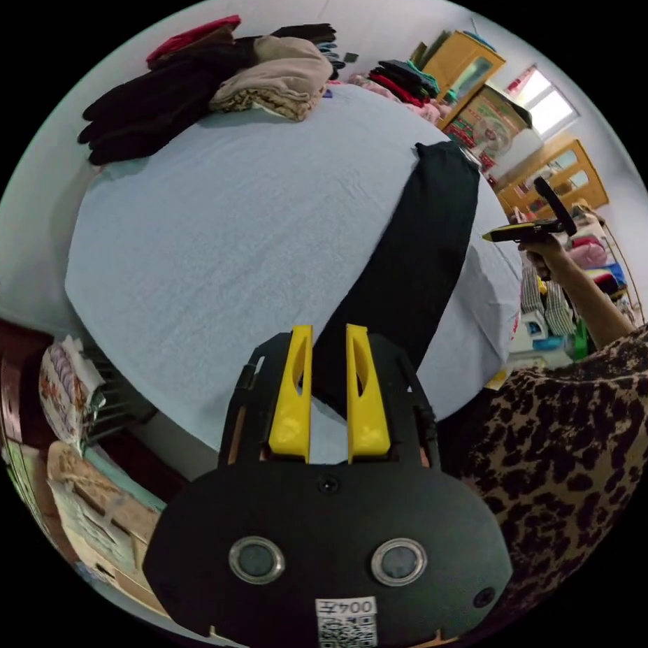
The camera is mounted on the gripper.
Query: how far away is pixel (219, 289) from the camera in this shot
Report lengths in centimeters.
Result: 24.3 cm
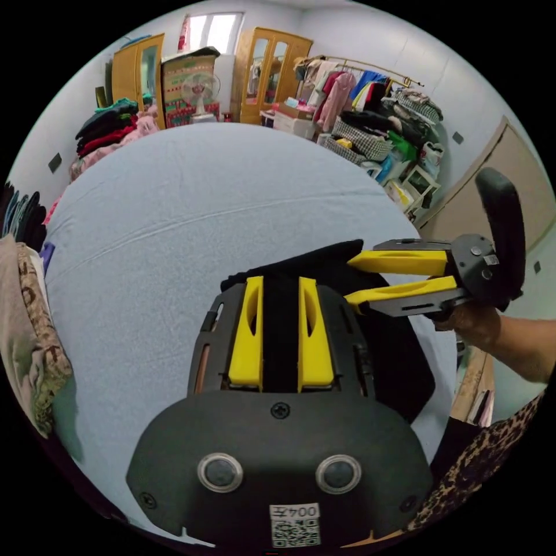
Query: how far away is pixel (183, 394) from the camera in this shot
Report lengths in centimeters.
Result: 12.5 cm
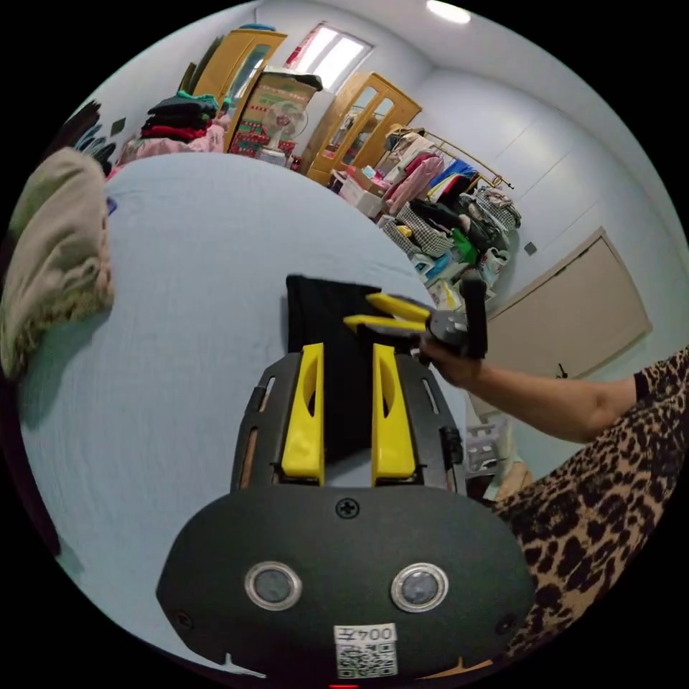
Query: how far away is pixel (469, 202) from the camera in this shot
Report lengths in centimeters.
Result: 126.0 cm
